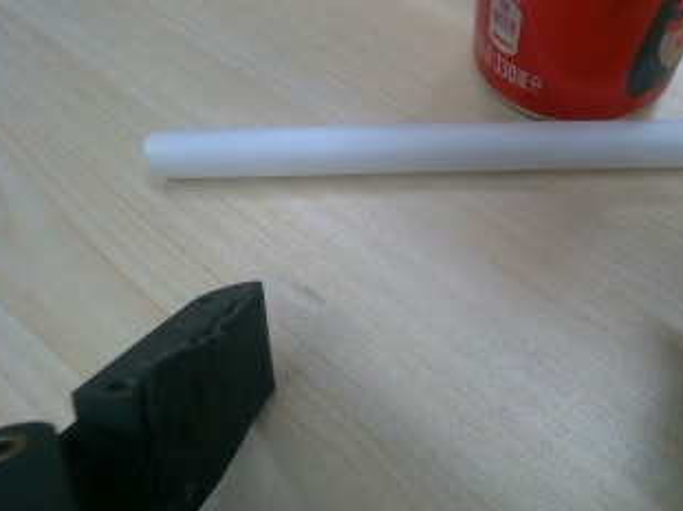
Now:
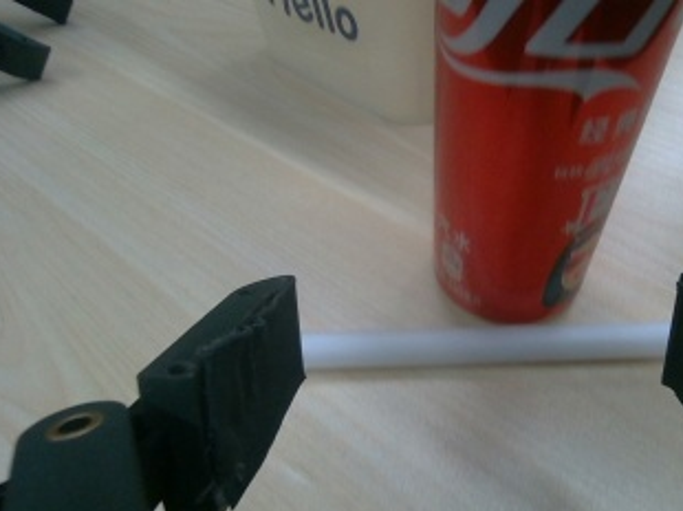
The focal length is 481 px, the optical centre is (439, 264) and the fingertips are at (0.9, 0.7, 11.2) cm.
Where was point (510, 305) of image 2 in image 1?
[582, 92]
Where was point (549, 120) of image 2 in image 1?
out of view
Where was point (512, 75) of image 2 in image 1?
out of view
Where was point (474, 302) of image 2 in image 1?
[532, 86]
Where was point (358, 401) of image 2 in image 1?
[377, 215]
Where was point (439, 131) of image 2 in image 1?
out of view
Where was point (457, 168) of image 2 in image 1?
out of view
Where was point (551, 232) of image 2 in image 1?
out of view
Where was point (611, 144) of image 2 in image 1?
out of view
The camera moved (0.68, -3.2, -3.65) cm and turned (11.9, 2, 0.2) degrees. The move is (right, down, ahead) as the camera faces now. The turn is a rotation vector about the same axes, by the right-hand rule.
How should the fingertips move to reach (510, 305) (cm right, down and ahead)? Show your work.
Same point in image 1: (582, 92)
Lens distortion: small
With the camera's turn undone = (582, 92) rotated by (-11.9, -2, -0.2) degrees = (557, 199)
Parallax in y = 199 - 305 = -106 px
Pixels from centre = 199 - 264 = -65 px
Depth = (focal length * move down - pixels from centre * move ahead) / parallax = (481 * (-3.2) - (-65) * (-3.65)) / (-106) = (-1539.2 - 237.25) / (-106) = -1776.45 / (-106) = 16.8 cm
Right of the camera = (x - centre x) * depth / focal length = (510 - 439) * 16.8 / 481 = 2.5 cm
Down from the camera = (y - centre y) * depth / focal length = (305 - 264) * 16.8 / 481 = 1.4 cm
From the fingertips = (right, down, depth) - fingertips = (2.5, 1.4, 16.8) - (0.9, 0.7, 11.2) = (1.6, 0.7, 5.6) cm
Would closing now pinch that exact spot? no
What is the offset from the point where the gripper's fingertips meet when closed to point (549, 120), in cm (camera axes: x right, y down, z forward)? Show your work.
Same point in image 1: out of view, so can't triangulate
Depth by eye ≈ 11.3 cm
Right of the camera = (x - centre x) * depth / focal length = (549 - 439) * 11.3 / 481 = 2.6 cm
Down from the camera = (y - centre y) * depth / focal length = (120 - 264) * 11.3 / 481 = -3.4 cm
From the fingertips = (right, down, depth) - fingertips = (2.6, -3.4, 11.3) - (0.9, 0.7, 11.2) = (1.7, -4.1, 0.1) cm
Would closing now pinch that exact spot? no
